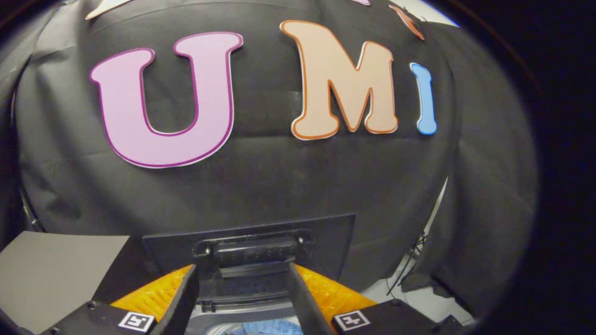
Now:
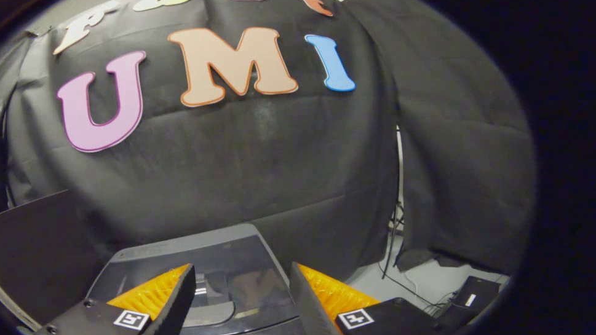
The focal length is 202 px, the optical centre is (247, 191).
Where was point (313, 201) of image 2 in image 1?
[369, 238]
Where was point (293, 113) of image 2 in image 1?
[384, 155]
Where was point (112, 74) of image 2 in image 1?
[185, 59]
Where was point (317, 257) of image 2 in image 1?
[349, 280]
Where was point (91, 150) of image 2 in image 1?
[148, 165]
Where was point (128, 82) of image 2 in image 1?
[212, 78]
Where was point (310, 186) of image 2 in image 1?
[372, 226]
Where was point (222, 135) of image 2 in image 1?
[321, 173]
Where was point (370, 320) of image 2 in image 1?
on the gripper
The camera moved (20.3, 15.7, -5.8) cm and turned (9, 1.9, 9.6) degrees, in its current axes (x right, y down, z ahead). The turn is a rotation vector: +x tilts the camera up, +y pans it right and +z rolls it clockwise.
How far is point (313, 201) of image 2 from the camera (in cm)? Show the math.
Same point in image 1: (369, 238)
Lens distortion: too large to triangulate
Estimated depth ≈ 59.3 cm
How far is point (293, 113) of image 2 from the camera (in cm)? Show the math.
Same point in image 1: (384, 155)
Lens distortion: too large to triangulate
Estimated depth ≈ 51.1 cm
